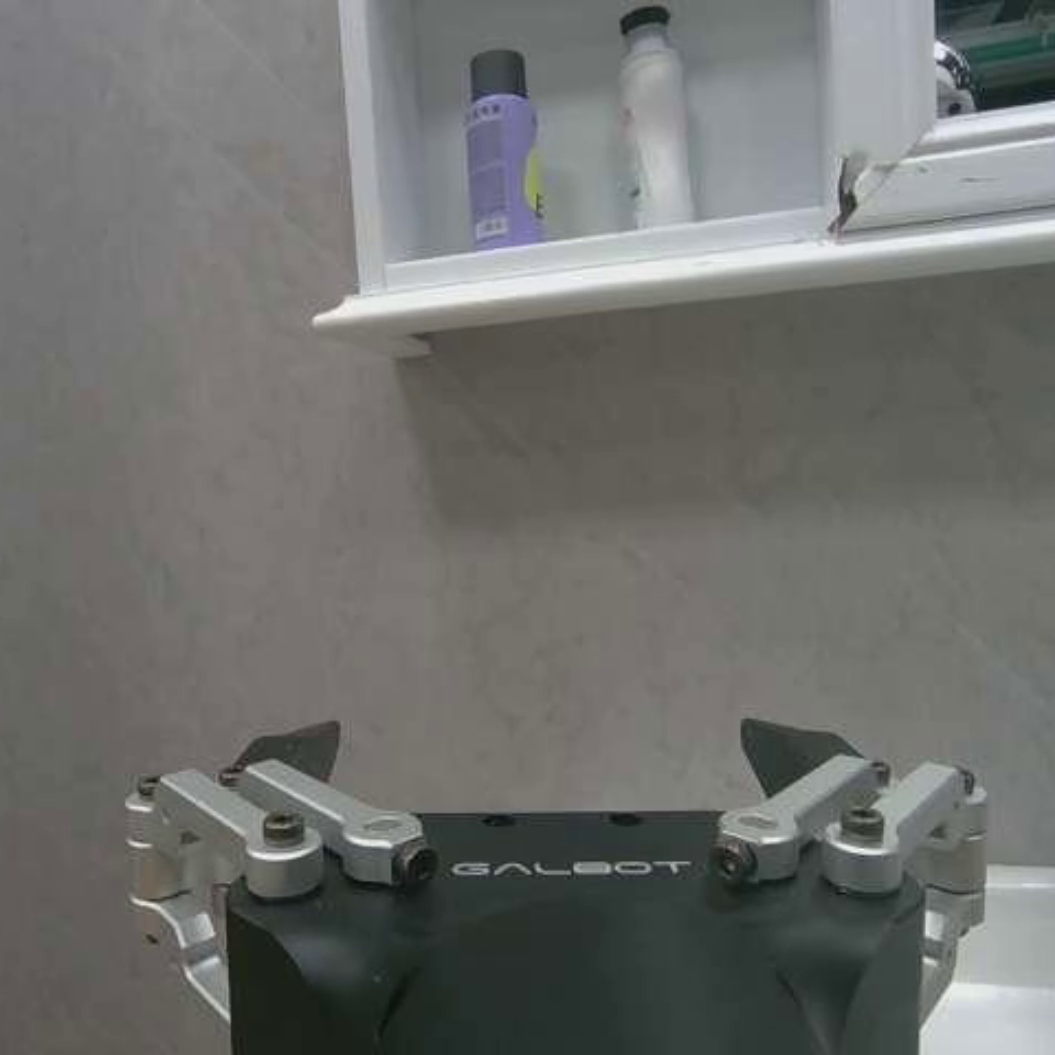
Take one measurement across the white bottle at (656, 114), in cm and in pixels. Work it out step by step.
True size ≈ 3.5 cm
Endpoints: (625, 118), (684, 112)
Size in pixels = sqrt((684 - 625)^2 + (118 - 112)^2) = 59 px
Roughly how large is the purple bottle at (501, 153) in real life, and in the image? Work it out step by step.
True size ≈ 11.5 cm
Endpoints: (492, 50), (510, 245)
Size in pixels = sqrt((510 - 492)^2 + (245 - 50)^2) = 196 px
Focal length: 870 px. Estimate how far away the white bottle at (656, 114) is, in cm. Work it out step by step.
Depth = focal length * true size / size in pixels = 870 * 3.5 / 59 = 51.6 cm
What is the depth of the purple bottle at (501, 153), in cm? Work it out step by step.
Depth = focal length * true size / size in pixels = 870 * 11.5 / 196 = 51.0 cm
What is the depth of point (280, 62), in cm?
61.5
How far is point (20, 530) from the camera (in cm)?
70.6
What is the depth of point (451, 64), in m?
0.58
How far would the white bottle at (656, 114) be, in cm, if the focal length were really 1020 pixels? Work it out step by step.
Depth = focal length * true size / size in pixels = 1020 * 3.5 / 59 = 60.5 cm
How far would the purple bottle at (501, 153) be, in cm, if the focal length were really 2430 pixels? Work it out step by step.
Depth = focal length * true size / size in pixels = 2430 * 11.5 / 196 = 142.6 cm
